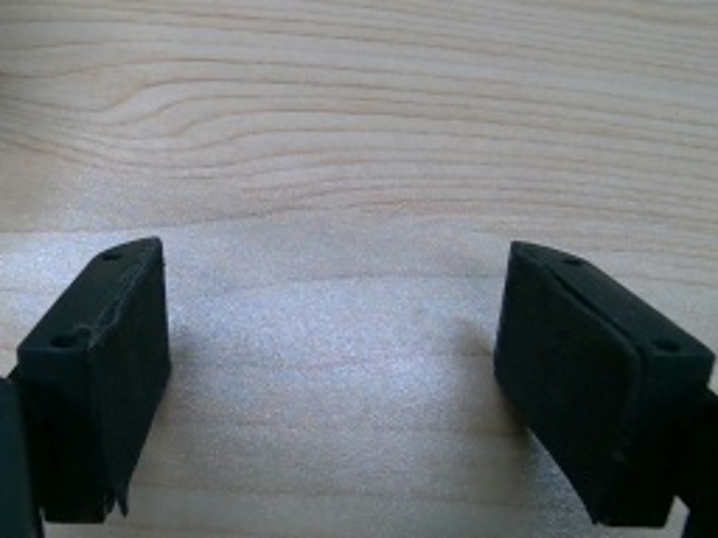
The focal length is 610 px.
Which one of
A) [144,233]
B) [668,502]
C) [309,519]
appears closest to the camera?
[668,502]

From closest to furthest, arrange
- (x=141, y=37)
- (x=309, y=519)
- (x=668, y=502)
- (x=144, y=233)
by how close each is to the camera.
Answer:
(x=668, y=502)
(x=309, y=519)
(x=144, y=233)
(x=141, y=37)

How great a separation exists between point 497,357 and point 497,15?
92 millimetres

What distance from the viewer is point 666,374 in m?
0.07

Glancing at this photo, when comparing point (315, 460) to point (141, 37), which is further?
point (141, 37)

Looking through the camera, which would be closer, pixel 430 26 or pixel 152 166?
pixel 152 166

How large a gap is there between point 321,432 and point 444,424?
0.02 m

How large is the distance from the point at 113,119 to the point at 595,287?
0.334 ft

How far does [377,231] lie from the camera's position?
0.399 feet

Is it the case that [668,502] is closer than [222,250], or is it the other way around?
[668,502]

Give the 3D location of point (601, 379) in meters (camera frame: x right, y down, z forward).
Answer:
(0.028, 0.013, 0.074)

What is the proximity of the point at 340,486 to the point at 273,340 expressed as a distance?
0.03 metres

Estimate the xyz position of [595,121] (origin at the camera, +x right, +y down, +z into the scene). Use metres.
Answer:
(0.052, -0.033, 0.142)

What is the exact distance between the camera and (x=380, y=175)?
5.05 inches

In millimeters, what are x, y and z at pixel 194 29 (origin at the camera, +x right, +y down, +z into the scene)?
(-40, -58, 144)

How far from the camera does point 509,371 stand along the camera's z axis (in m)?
0.10

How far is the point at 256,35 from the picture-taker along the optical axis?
0.475 ft

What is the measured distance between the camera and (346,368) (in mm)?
107

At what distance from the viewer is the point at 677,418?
7.0 centimetres

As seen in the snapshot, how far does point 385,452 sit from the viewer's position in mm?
101

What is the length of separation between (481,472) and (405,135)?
0.231 feet

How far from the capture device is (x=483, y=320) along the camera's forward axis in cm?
11.5
